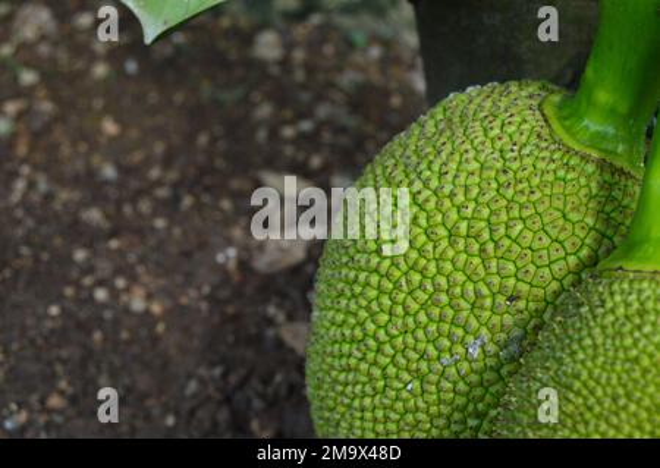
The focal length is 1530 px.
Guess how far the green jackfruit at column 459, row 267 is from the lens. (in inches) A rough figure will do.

44 in

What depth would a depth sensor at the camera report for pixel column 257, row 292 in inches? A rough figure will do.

60 in

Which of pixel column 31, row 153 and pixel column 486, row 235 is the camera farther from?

Pixel column 31, row 153

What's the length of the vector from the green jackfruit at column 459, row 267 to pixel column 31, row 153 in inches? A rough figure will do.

26 in

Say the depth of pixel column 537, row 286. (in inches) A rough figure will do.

44 in

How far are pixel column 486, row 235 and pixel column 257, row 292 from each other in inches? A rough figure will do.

18 in

